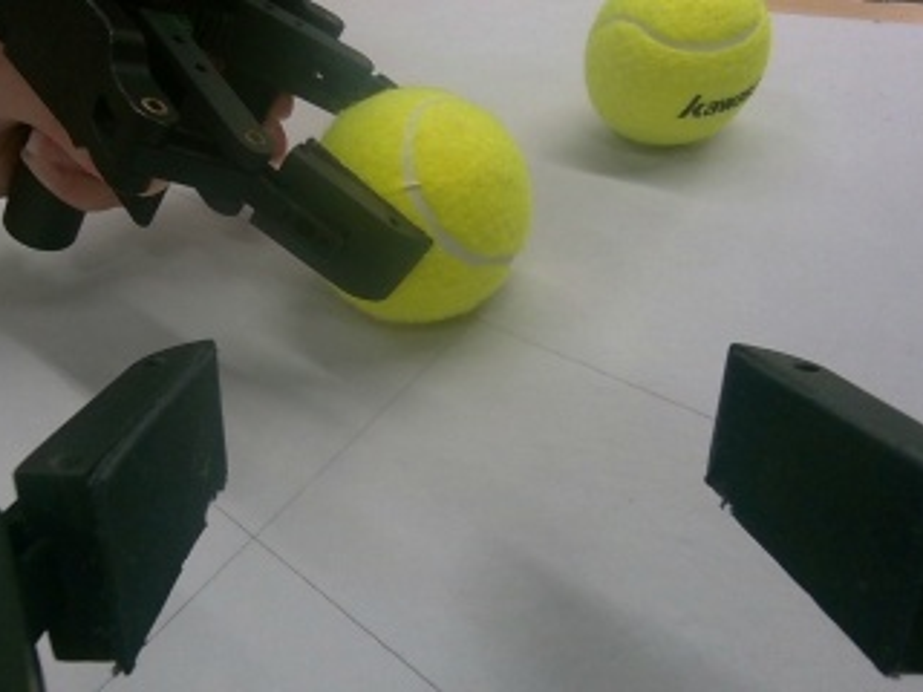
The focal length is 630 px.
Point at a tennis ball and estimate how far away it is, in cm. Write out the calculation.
Location: (419, 142)
Endpoints: (414, 88), (448, 314)
Apparent span = √((448 - 414)² + (314 - 88)²) = 229 px
Physical span ≈ 6.1 cm
Depth = focal length · physical span / apparent span = 630 · 6.1 / 229 = 16.8 cm
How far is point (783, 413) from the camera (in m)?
0.077
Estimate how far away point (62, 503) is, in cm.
6.4
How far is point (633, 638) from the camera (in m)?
0.125
